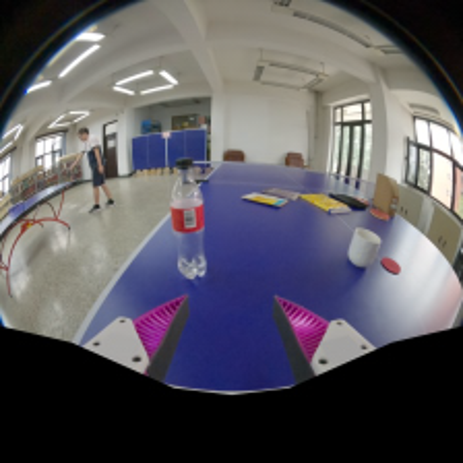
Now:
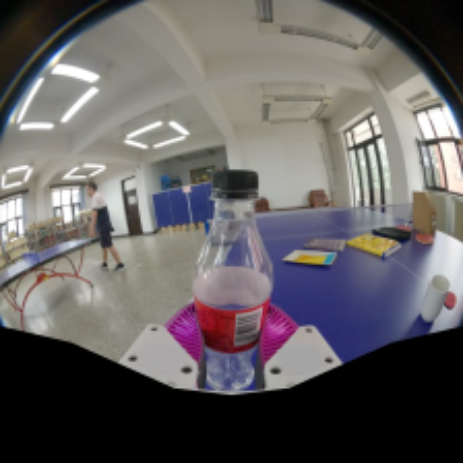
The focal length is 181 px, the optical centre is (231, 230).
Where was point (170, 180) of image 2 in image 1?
[151, 125]
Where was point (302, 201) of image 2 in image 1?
[278, 160]
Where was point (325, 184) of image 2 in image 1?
[304, 150]
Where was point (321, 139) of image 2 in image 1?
[309, 108]
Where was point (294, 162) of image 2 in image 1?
[277, 123]
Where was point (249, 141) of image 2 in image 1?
[236, 96]
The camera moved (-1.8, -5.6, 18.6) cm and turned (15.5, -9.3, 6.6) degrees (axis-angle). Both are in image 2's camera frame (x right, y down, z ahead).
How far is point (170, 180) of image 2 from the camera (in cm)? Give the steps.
Same point in image 1: (151, 125)
Lens distortion: too large to triangulate
Depth by eye ~ 809.1 cm
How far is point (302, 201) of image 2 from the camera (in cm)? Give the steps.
Same point in image 1: (278, 160)
Lens distortion: too large to triangulate
Depth by eye ~ 613.0 cm
